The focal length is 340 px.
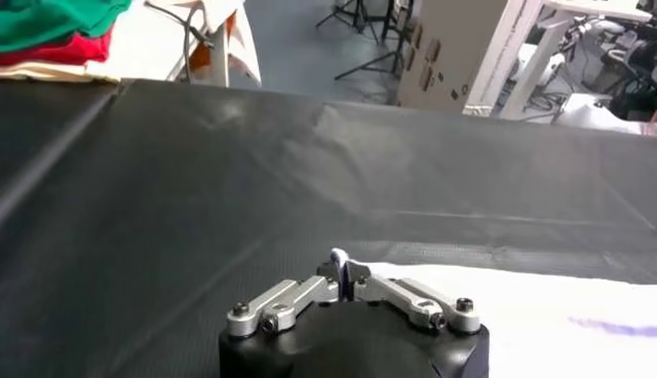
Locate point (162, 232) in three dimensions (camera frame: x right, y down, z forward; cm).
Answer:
(-11.5, 2.9, 23.2)

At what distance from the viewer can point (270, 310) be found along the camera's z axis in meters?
0.159

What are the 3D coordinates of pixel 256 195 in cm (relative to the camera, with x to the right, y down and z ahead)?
(-5.8, 0.4, 26.8)

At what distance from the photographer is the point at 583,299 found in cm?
23.8

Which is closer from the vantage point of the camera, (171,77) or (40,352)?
(40,352)

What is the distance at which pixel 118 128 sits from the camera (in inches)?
11.93

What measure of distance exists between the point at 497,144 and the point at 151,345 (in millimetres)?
364

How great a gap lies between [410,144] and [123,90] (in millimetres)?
302

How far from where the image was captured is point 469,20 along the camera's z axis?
1.144 metres

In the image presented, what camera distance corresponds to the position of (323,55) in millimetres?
2467

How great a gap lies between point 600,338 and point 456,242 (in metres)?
0.105

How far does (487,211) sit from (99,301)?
29.1 cm

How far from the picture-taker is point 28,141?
0.908 feet

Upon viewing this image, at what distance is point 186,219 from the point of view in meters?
0.242

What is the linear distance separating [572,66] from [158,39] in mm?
3630

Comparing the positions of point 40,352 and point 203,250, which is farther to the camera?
point 203,250

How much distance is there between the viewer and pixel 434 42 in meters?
1.405

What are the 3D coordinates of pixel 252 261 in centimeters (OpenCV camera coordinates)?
(-5.1, 4.7, 22.5)

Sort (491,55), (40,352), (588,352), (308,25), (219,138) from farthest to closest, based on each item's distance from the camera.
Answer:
(308,25)
(491,55)
(219,138)
(588,352)
(40,352)

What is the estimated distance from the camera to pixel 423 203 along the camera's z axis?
287mm

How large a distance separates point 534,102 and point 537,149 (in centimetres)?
237.8

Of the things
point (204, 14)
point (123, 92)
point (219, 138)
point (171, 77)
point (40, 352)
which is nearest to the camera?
point (40, 352)

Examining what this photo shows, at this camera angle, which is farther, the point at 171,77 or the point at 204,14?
the point at 204,14
